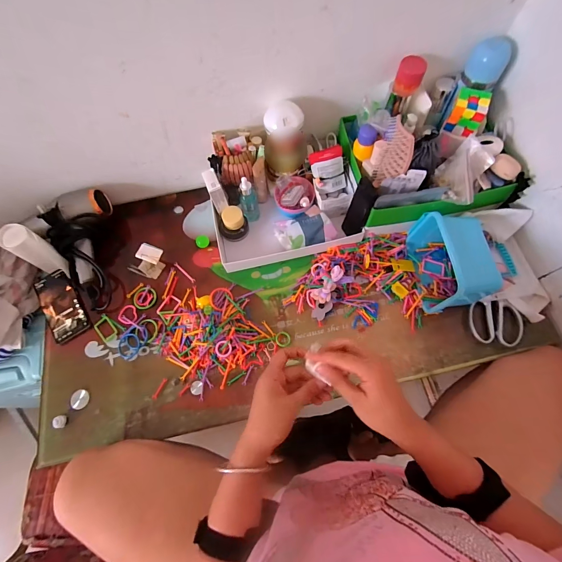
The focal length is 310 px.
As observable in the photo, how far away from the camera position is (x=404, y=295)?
0.614m

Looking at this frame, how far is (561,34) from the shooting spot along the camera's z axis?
0.472 m

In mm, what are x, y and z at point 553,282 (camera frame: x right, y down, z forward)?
(501, 2, 578)

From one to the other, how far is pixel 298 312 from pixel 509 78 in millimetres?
575

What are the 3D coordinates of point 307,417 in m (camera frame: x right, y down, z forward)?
(0.069, 0.360, 0.829)

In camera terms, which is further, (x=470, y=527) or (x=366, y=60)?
(x=366, y=60)

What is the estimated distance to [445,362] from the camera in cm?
58.3

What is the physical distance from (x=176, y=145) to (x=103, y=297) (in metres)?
0.341

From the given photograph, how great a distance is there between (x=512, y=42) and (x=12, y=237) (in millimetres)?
946

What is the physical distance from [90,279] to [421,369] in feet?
2.211

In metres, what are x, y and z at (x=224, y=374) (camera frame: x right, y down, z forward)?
(-0.106, 0.174, 0.587)

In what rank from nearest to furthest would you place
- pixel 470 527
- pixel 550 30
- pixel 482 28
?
pixel 470 527 → pixel 550 30 → pixel 482 28

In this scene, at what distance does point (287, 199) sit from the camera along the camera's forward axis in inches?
25.29

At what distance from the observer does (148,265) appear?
679 millimetres

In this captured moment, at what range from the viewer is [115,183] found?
2.227ft

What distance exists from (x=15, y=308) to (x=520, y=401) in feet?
3.137

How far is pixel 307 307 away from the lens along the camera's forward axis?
2.073 feet

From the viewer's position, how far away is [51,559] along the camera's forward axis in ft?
2.462

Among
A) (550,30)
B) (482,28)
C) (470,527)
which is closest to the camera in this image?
(470,527)

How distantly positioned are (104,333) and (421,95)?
766 mm

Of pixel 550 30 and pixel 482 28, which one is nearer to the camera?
pixel 550 30

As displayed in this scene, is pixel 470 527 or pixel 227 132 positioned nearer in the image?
pixel 470 527

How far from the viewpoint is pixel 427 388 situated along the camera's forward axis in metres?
1.175
